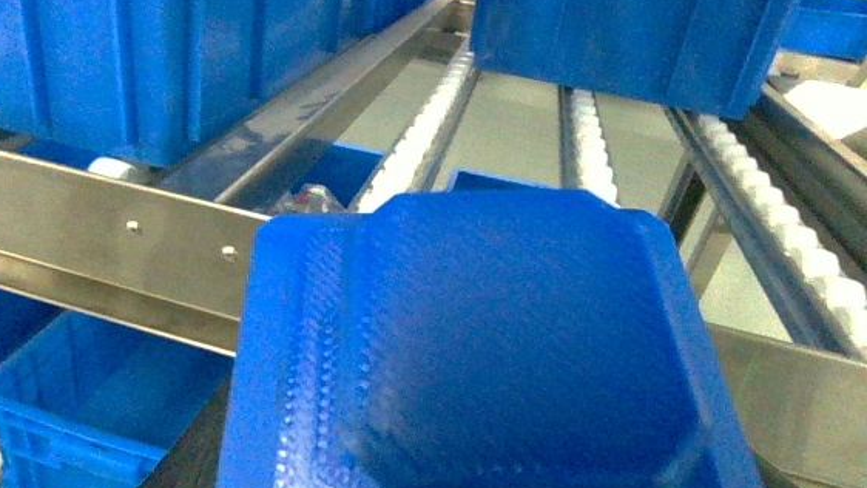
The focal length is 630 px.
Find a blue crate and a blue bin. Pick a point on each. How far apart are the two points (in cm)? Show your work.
Blue crate: at (93, 442), depth: about 66.2 cm
Blue bin: at (415, 427), depth: about 6.3 cm
Difference across the image: about 39.2 cm
Depth difference = 66.2 - 6.3 = 59.9 cm
Total distance = sqrt(difference across the image^2 + depth difference^2) = sqrt(39.2^2 + 59.9^2) = 71.6 cm
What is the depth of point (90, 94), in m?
0.383
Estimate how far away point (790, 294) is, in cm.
42.4
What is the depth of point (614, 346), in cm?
6.6
